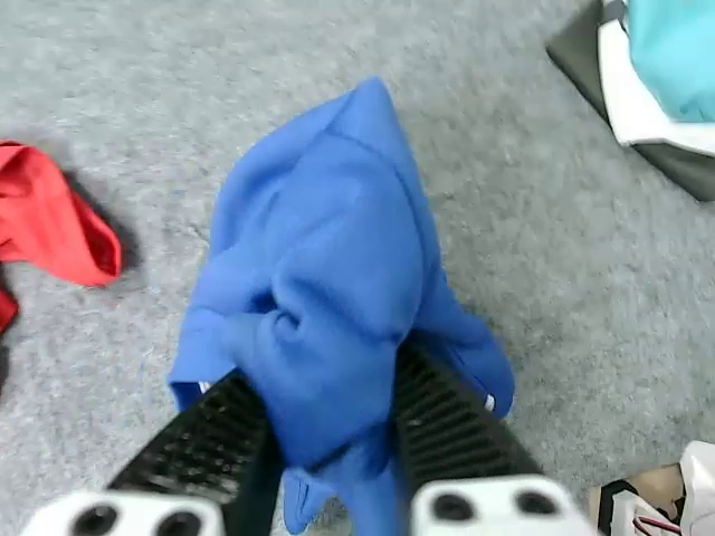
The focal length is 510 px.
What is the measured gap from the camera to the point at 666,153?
326 millimetres

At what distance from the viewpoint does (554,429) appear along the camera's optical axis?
310 millimetres

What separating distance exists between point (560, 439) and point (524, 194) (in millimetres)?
155

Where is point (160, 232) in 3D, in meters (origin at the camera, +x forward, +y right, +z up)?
(0.345, -0.125, 0.020)

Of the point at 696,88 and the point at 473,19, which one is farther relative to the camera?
the point at 473,19

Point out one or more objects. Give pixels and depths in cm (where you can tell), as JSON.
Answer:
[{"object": "blue shirt", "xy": [325, 278]}, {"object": "red shirt", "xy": [51, 219], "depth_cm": 31.7}]

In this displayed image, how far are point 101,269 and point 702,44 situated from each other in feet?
1.247

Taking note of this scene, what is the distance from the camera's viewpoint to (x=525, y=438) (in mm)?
309

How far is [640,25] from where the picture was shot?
1.003ft

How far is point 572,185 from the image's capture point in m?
0.341

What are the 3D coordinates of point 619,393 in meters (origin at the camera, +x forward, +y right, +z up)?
(0.312, 0.168, -0.081)

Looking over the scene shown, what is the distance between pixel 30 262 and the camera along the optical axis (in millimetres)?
343

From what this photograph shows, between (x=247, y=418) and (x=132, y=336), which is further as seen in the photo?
(x=132, y=336)

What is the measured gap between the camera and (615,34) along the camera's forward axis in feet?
1.066

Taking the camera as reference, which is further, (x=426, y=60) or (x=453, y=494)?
(x=426, y=60)

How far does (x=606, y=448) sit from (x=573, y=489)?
1.24 inches

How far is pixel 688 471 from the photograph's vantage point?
0.915 ft

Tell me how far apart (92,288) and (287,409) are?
0.281 metres
